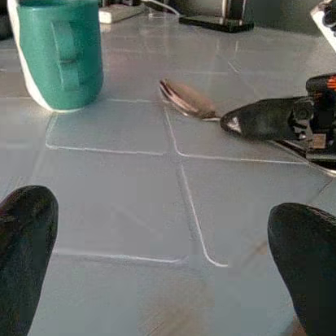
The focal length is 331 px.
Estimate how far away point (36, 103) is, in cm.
34.7
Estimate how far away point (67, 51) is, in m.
0.280
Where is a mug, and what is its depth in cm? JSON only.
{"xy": [59, 51], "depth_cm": 27.8}
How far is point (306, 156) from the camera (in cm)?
24.3
